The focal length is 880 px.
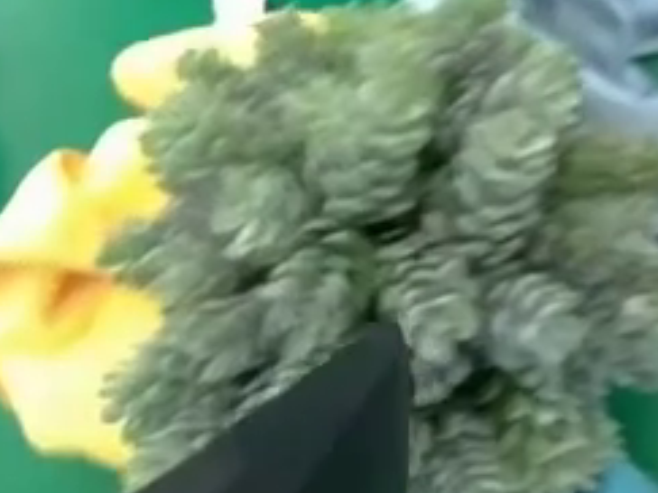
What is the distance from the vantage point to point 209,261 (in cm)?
19.9

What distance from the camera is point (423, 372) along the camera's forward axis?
178 mm

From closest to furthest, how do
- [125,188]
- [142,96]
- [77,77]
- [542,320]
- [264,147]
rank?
[542,320]
[264,147]
[125,188]
[142,96]
[77,77]

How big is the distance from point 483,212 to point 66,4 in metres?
0.307

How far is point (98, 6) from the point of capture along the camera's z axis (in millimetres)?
416

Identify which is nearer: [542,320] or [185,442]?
[542,320]

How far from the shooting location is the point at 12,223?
0.292m

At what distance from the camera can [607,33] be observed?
0.286m

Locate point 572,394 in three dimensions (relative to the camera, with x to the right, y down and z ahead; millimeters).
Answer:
(54, 33, 189)

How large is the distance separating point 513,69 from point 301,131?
48 mm

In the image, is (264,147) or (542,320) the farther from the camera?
(264,147)

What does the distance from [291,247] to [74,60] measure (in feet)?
0.854

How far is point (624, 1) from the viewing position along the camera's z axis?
303 mm

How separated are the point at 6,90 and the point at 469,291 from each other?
304 mm

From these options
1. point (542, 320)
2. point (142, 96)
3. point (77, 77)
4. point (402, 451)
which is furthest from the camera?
point (77, 77)

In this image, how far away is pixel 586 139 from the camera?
20.4cm

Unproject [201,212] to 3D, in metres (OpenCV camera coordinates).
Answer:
(-0.027, -0.008, 0.204)

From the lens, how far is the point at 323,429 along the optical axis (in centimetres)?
7.7

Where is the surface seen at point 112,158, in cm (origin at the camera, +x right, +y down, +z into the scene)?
(-6.8, -2.9, 30.1)

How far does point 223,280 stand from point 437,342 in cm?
5.2

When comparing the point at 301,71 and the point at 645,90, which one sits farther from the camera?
the point at 645,90

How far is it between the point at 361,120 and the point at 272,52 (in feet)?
0.151

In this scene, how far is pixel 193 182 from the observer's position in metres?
0.202
